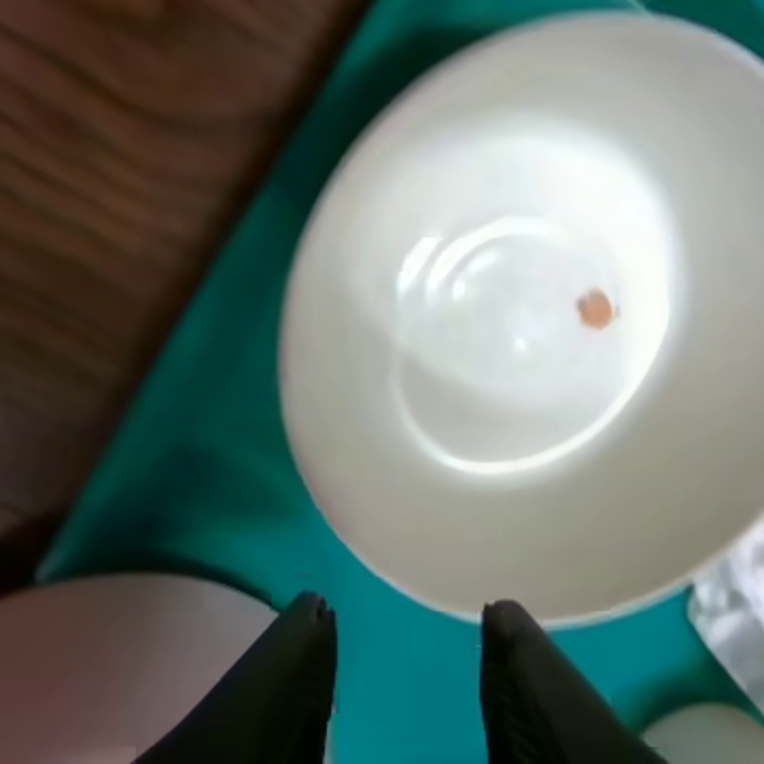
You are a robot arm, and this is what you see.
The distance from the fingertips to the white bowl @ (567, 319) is 9.7 cm.
